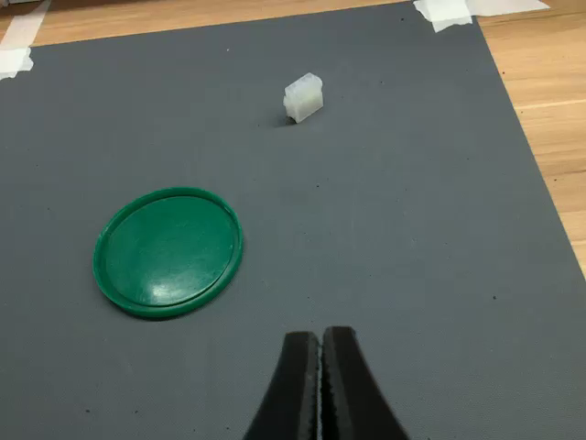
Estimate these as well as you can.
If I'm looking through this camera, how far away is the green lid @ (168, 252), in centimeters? That's 32.6 centimeters.
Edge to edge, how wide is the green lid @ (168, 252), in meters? roughly 0.086 meters
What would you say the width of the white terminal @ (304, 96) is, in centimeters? 2.9 centimeters or so.
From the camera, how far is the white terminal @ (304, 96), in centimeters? That's 37.4 centimeters.
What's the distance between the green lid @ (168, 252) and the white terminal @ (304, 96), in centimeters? Roughly 13.8 centimeters in a straight line.
